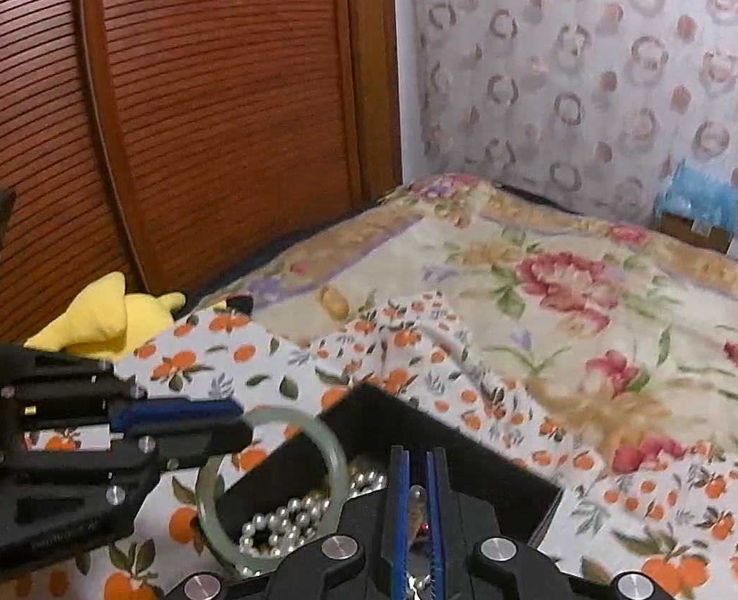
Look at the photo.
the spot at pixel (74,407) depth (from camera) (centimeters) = 15.5
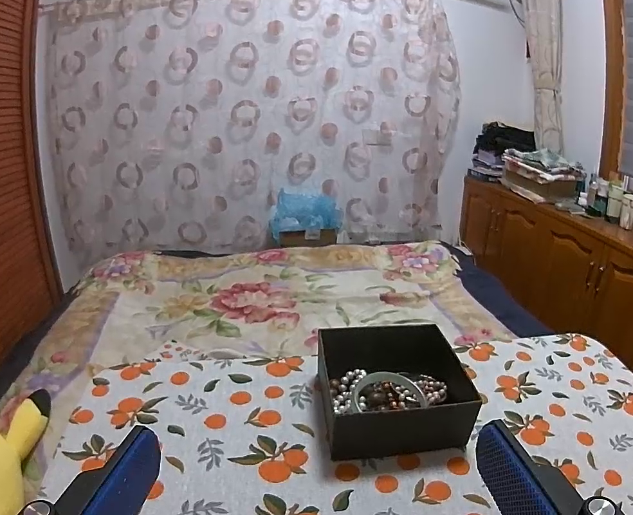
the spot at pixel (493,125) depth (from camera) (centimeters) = 206.5
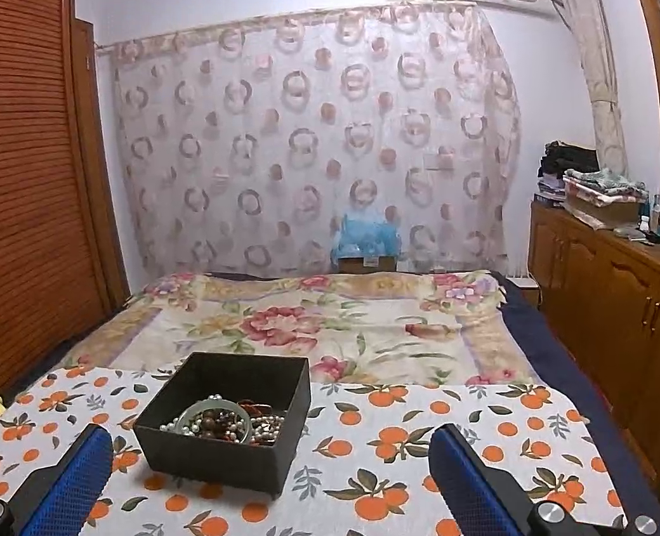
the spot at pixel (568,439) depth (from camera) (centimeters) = 30.6
